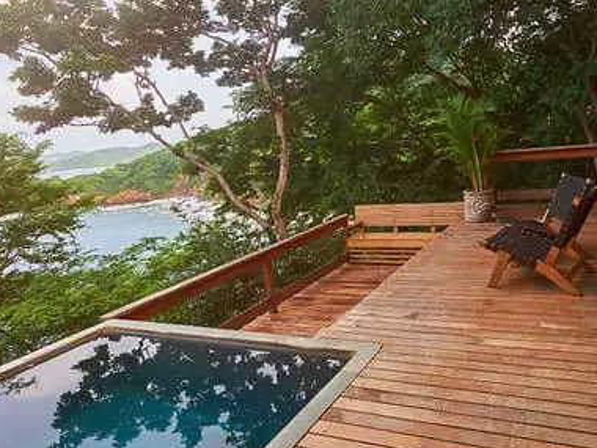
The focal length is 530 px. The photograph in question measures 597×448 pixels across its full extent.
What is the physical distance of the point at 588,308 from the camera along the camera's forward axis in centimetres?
327

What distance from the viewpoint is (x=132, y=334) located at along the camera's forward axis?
3.81m

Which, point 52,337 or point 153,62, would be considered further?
point 153,62

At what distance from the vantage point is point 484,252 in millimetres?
5057

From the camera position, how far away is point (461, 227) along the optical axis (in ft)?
21.0

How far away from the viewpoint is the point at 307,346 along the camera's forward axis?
3.23m

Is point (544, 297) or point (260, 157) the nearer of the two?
point (544, 297)

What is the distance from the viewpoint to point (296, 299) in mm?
5676

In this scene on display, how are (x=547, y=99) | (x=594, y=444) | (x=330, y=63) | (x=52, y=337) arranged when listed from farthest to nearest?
(x=330, y=63), (x=52, y=337), (x=547, y=99), (x=594, y=444)

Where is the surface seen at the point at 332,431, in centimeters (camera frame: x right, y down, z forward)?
(16, 90, 231)

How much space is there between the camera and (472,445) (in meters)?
2.05

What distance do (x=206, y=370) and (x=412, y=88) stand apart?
8768 mm

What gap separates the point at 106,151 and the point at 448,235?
1103 centimetres

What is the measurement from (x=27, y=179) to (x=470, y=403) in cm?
953

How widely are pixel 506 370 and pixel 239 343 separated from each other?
1.73 m

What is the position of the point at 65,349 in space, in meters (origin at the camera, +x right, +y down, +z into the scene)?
(-1.49, 0.82, 3.72)

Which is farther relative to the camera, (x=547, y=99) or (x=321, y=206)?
(x=321, y=206)

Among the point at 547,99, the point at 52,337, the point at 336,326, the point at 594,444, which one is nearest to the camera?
the point at 594,444

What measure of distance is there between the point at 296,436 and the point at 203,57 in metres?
10.6

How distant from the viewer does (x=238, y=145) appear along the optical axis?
12031 mm

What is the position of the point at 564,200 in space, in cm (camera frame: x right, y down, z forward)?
(230, -20, 426)

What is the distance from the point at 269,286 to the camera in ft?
16.0

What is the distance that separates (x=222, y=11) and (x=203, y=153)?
307cm
